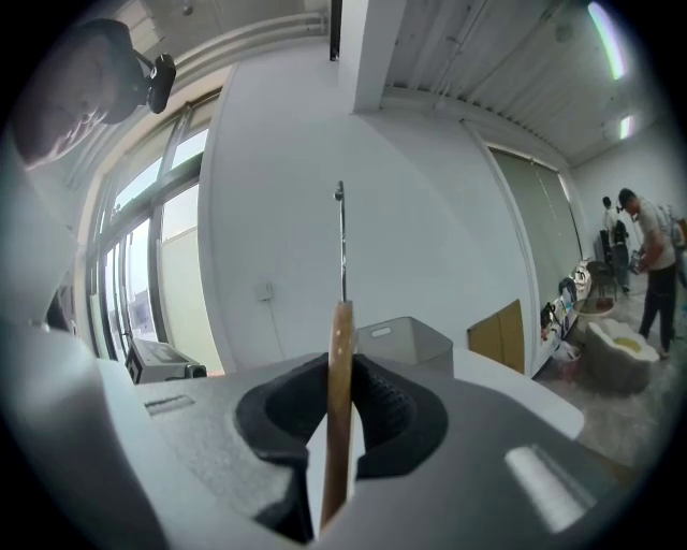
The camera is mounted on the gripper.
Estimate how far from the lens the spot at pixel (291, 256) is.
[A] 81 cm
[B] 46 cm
A
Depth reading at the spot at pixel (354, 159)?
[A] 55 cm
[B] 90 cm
B
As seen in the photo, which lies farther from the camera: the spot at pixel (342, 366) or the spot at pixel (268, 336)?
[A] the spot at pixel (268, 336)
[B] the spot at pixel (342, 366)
A
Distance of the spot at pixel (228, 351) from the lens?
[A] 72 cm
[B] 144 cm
A
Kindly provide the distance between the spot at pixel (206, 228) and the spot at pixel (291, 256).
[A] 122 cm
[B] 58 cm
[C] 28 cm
B
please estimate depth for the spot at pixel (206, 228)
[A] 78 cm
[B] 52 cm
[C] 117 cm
A
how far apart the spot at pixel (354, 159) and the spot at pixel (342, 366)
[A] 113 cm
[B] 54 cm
A
